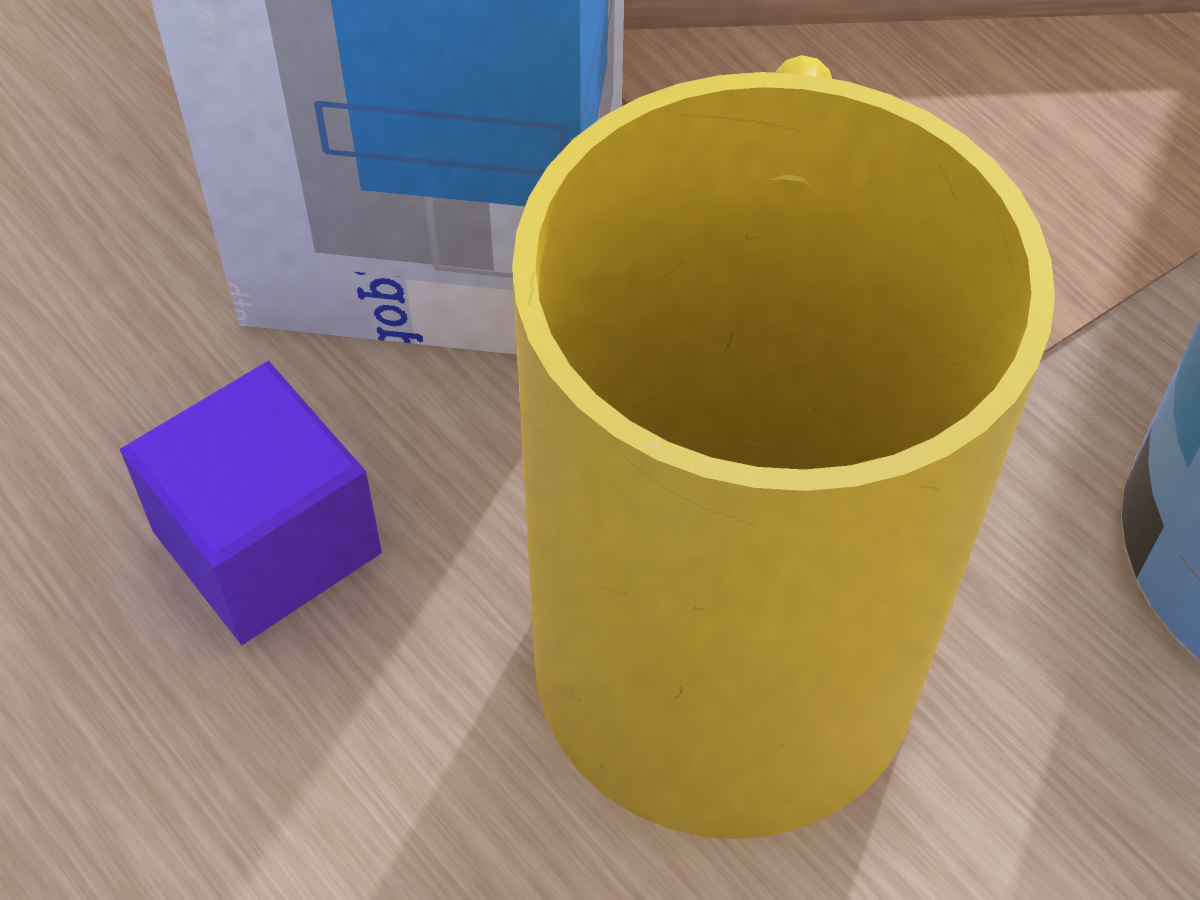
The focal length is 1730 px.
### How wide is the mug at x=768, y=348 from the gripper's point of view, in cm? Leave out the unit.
6.8

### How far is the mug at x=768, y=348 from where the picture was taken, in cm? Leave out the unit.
29.2

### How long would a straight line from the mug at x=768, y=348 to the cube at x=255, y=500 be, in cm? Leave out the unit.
9.2

